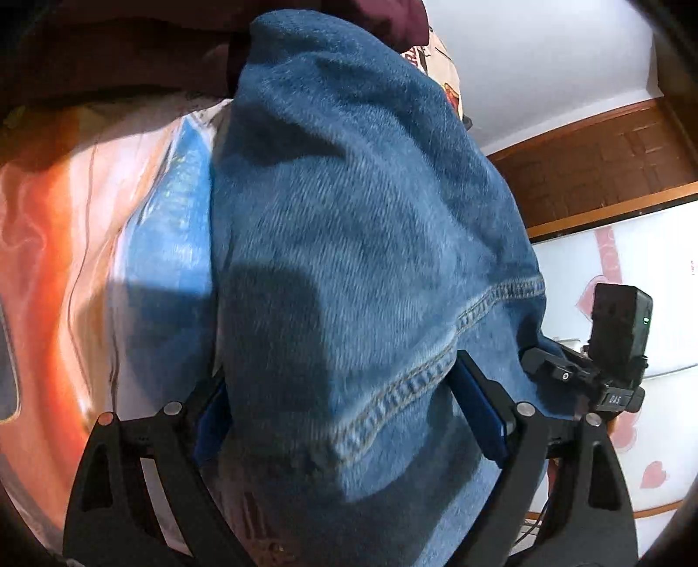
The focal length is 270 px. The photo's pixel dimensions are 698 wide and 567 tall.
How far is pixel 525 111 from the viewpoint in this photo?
1.308m

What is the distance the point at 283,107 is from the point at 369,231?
60 millimetres

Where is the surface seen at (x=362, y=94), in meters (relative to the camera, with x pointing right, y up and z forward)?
(0.005, 0.077, 0.090)

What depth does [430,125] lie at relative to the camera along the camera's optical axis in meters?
0.098

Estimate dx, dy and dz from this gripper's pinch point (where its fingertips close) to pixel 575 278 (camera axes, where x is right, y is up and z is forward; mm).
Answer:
(1007, 49, 741)

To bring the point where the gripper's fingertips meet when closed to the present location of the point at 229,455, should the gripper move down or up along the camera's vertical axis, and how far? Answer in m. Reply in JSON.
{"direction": "down", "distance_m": 0.032}

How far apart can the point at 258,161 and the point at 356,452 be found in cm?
10.8

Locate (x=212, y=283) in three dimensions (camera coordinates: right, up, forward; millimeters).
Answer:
(-57, -1, 102)

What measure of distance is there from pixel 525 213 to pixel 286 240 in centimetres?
200.6

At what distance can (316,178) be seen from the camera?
0.266 ft

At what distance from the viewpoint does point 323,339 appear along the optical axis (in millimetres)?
72

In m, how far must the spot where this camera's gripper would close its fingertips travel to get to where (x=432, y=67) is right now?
0.629

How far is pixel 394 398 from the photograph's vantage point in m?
0.077

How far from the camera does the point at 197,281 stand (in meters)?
0.099

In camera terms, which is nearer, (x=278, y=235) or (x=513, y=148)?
(x=278, y=235)

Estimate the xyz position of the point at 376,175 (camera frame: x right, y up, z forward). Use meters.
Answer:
(0.009, 0.034, 0.080)

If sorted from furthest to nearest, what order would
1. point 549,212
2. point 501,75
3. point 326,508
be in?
1. point 549,212
2. point 501,75
3. point 326,508

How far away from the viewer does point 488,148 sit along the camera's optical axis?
5.953 feet

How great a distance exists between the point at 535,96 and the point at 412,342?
2072mm

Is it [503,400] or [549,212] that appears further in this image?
[549,212]

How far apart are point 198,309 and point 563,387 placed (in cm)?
22.7

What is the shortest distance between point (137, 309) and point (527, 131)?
2372mm

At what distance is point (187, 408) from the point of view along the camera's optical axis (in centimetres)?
6.5

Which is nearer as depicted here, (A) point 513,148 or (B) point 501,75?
(B) point 501,75

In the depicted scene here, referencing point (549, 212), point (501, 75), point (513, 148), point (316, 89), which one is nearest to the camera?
point (316, 89)

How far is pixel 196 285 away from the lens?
9.9 centimetres

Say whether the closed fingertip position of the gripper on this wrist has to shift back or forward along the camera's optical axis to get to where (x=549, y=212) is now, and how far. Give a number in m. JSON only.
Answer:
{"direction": "forward", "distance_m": 1.264}
